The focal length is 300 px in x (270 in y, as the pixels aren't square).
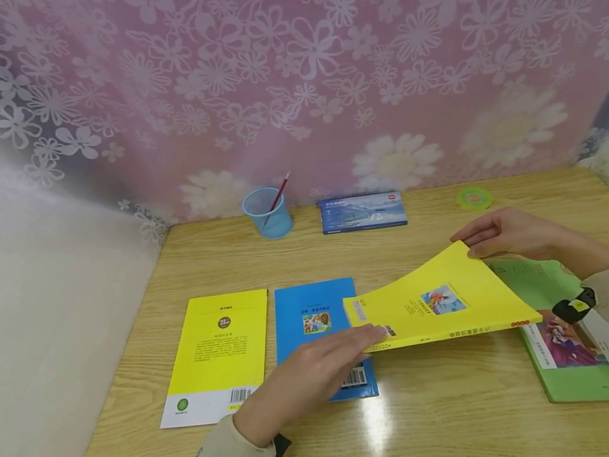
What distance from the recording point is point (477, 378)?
0.435 meters

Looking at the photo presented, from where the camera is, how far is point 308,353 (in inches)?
14.16

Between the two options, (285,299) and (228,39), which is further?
(285,299)

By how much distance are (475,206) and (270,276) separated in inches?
18.27

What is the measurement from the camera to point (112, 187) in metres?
0.636

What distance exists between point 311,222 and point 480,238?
35.4cm

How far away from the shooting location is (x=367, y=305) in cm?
50.8

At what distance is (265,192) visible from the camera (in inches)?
27.55

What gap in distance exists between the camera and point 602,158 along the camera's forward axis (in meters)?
0.591

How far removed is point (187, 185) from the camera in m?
0.685

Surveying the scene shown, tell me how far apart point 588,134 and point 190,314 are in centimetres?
88.0

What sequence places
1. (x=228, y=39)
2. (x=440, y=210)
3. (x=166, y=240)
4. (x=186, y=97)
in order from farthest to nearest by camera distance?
(x=166, y=240)
(x=440, y=210)
(x=186, y=97)
(x=228, y=39)

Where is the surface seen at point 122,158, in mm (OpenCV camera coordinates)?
(-344, -147, 599)

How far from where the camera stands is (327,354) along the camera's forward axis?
349mm

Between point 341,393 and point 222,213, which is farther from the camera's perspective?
point 222,213

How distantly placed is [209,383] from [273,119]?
0.506 meters

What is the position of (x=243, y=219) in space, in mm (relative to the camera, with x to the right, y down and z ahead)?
(-151, -26, 772)

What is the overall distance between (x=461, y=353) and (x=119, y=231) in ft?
2.135

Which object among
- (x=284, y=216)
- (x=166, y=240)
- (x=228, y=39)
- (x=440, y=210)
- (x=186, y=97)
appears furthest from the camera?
(x=166, y=240)

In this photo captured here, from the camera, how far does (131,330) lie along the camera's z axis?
2.065 ft

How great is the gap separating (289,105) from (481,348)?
527 mm

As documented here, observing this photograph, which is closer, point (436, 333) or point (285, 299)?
point (436, 333)

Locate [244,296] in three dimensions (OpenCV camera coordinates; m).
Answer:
(-0.120, 0.150, 0.615)
